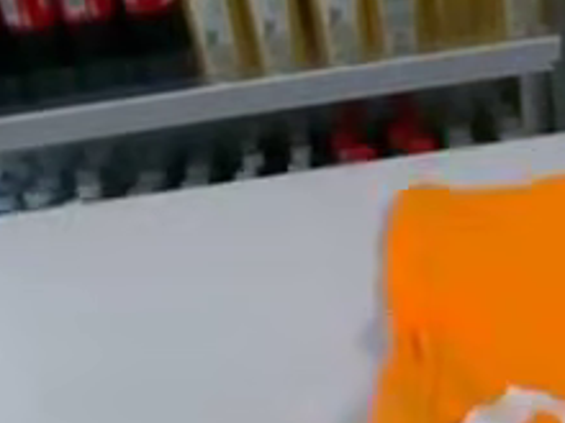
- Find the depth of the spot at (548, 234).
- 0.376 metres
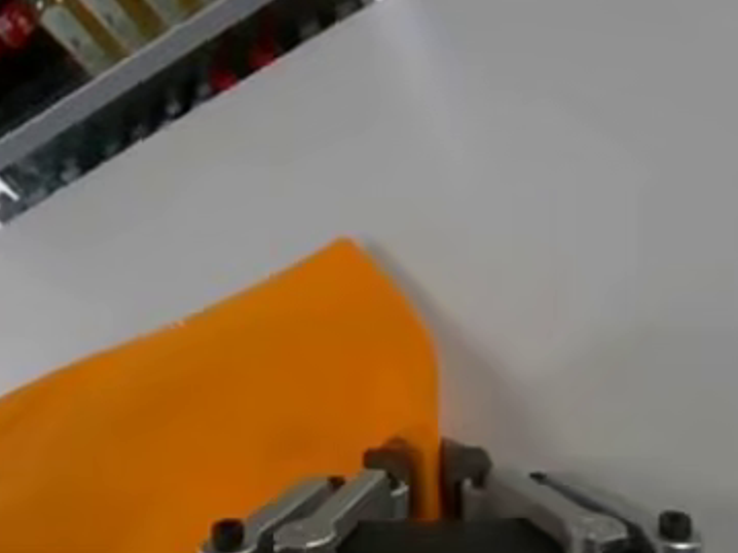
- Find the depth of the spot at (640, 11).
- 0.363 metres
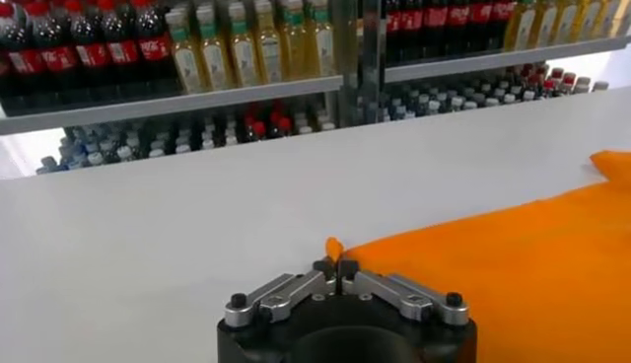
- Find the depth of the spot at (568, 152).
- 0.340 metres
